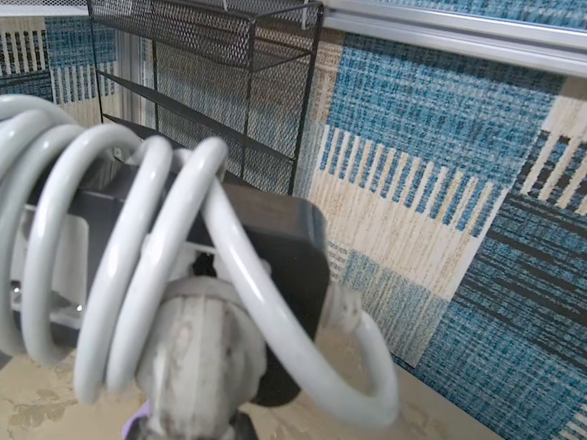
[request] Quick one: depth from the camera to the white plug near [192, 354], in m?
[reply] 0.077 metres.
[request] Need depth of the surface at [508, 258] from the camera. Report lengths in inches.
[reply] 19.8 inches.
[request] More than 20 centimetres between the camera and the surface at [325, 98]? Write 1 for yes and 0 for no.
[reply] 1
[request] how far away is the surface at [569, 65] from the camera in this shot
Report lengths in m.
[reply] 0.390 metres.
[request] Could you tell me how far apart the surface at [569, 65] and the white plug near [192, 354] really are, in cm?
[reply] 41.4 centimetres.
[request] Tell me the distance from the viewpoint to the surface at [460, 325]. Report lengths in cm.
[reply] 55.4 centimetres.
